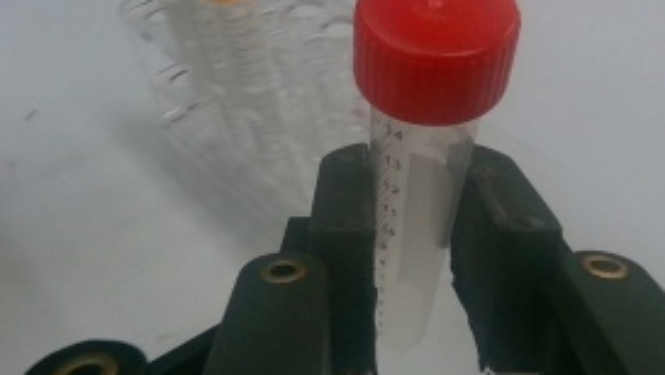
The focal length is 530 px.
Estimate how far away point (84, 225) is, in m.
0.260
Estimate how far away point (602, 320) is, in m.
0.062
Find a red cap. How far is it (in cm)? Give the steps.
Pixel: (437, 13)
Edges: (357, 30), (513, 56)
Apparent size = sqrt((513 - 357)^2 + (56 - 30)^2) = 158 px
Actual size: about 1.9 cm
Depth = focal length * actual size / apparent size = 530 * 1.9 / 158 = 6.4 cm
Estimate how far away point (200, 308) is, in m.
0.228
